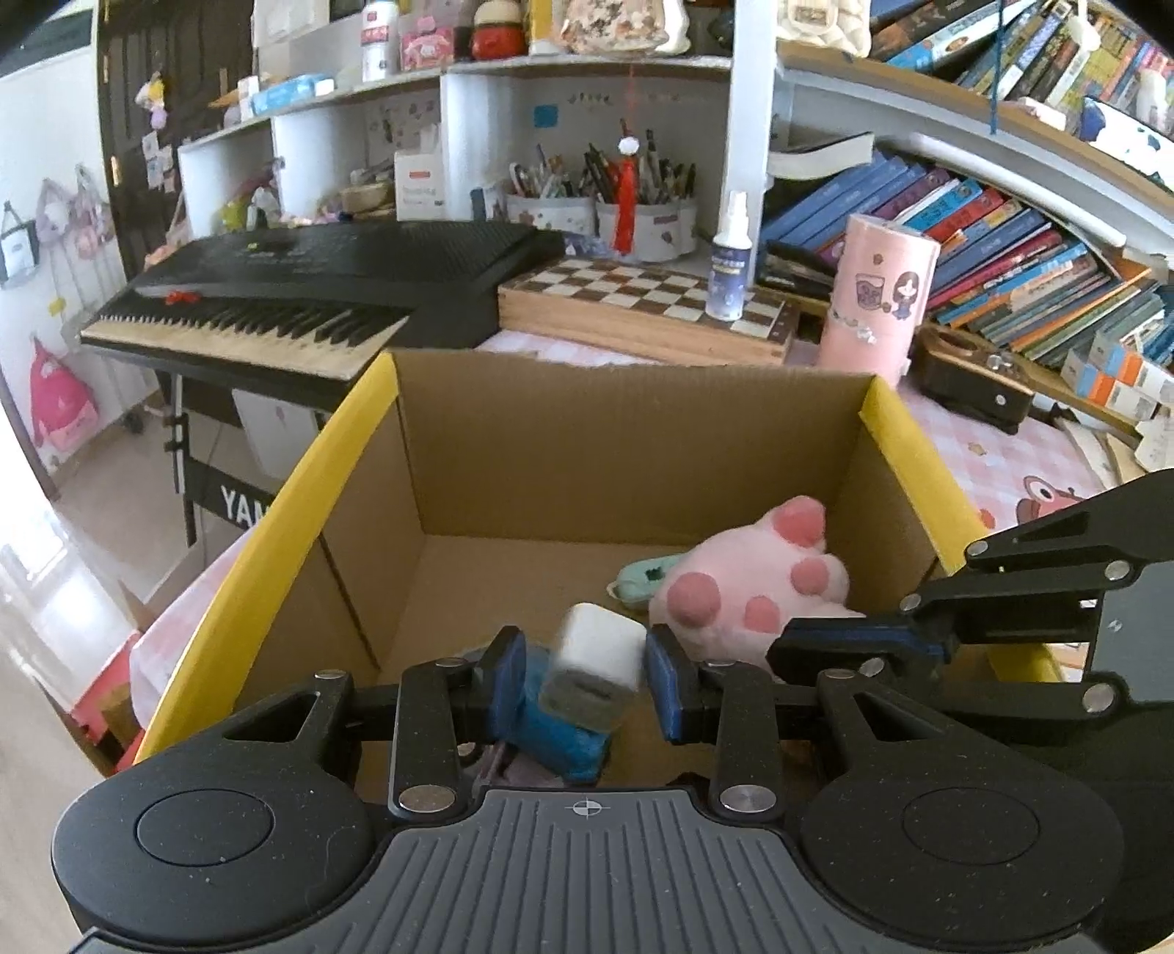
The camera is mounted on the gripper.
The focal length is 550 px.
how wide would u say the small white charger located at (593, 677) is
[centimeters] About 2.2 centimeters
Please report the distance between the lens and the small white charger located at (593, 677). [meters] About 0.126 meters
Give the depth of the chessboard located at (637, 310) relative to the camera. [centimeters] About 46.5 centimeters
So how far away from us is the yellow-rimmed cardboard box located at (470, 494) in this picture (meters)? About 0.285 meters
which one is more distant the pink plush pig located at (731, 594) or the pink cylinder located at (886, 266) The pink cylinder
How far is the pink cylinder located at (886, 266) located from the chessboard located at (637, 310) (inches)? About 8.7 inches
